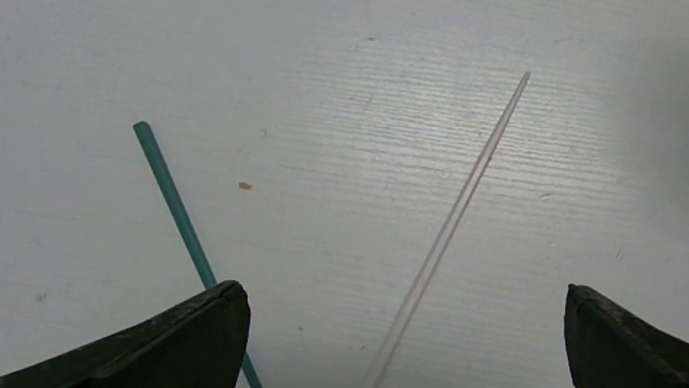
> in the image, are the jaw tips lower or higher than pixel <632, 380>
Higher.
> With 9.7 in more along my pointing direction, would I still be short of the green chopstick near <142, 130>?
No.
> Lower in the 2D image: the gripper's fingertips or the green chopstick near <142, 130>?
The gripper's fingertips.
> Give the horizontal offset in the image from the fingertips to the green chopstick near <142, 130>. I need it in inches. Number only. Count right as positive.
-6
